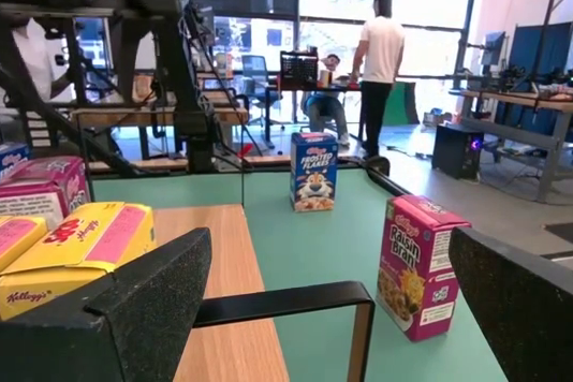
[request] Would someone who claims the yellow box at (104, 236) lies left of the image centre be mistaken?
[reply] no
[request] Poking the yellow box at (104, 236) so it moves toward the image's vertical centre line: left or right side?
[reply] left
